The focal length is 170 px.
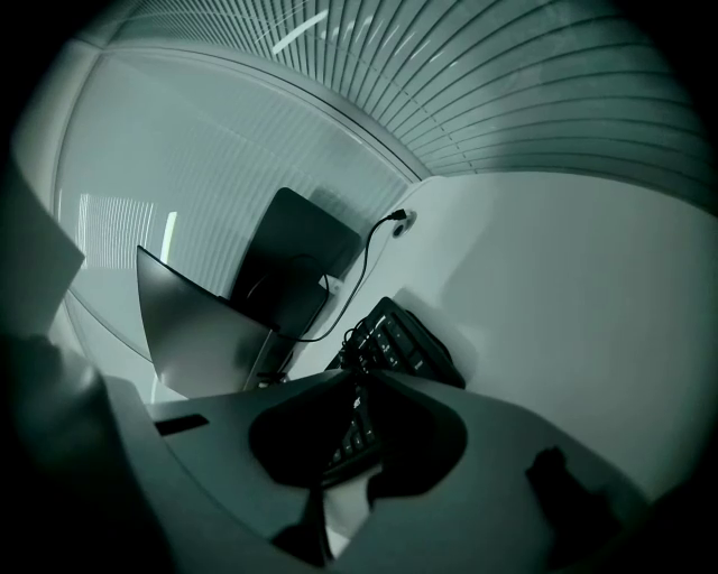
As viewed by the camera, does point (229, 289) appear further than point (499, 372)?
Yes

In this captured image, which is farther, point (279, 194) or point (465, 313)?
point (279, 194)

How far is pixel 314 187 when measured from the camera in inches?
15.49

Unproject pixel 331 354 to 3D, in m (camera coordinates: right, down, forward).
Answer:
(-0.061, 0.138, 0.326)

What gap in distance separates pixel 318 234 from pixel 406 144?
0.322 metres

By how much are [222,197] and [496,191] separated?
583 mm

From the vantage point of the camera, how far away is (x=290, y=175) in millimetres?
367

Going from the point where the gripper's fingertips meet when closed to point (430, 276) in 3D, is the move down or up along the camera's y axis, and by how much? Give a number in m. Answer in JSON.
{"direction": "up", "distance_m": 0.066}

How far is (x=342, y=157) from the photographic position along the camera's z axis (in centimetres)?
37.3

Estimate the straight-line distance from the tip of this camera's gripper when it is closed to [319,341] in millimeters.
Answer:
324

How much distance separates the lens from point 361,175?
402mm

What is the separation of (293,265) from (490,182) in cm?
42.2

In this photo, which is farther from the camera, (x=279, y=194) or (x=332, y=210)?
(x=332, y=210)

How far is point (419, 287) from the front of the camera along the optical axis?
0.217 meters

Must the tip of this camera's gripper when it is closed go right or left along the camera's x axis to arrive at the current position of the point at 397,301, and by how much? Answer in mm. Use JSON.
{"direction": "right", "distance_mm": 59}

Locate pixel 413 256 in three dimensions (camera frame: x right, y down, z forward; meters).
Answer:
(0.081, -0.048, 0.256)

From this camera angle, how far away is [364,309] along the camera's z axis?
306 millimetres

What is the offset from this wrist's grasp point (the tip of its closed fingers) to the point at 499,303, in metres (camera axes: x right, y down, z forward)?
(0.125, -0.039, 0.015)

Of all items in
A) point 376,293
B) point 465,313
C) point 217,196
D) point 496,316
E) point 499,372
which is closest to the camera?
point 499,372

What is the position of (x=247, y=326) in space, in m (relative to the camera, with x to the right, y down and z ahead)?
(-0.225, 0.079, 0.292)

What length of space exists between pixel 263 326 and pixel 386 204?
0.433 metres

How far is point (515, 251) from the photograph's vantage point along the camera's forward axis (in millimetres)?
124

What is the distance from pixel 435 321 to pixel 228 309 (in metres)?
0.347

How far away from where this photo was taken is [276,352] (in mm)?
512

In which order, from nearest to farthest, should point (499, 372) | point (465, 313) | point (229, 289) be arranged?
point (499, 372)
point (465, 313)
point (229, 289)

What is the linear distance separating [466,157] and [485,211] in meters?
0.190

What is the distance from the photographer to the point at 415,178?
1.338ft
